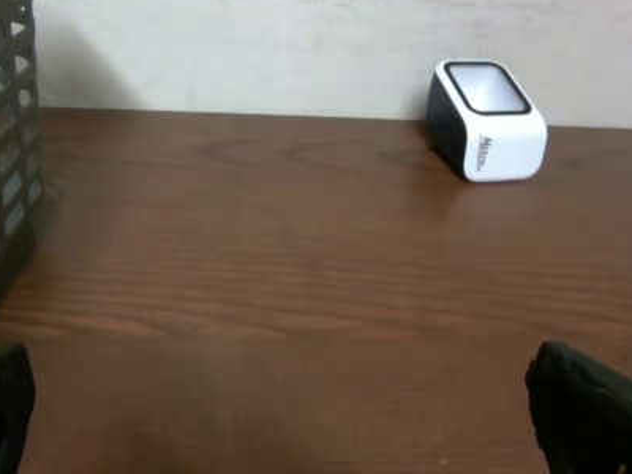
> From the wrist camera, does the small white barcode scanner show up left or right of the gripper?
right
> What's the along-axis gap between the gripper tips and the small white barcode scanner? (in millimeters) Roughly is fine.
387
